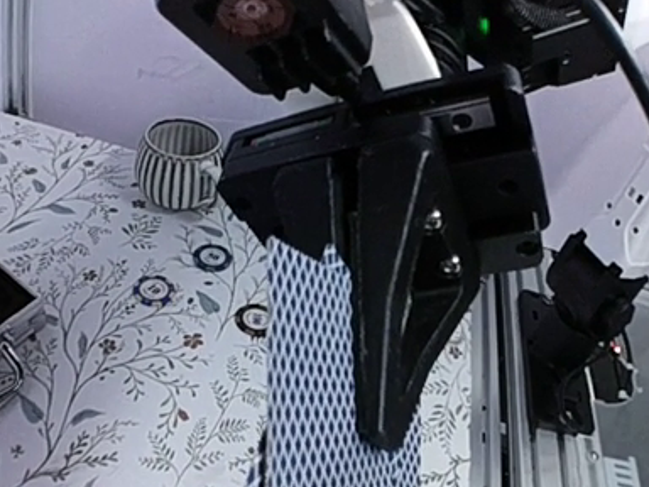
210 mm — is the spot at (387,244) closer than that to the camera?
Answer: Yes
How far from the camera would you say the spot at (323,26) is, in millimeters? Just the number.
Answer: 122
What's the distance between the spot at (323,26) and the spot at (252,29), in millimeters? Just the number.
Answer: 16
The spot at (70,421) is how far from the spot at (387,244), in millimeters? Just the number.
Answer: 359
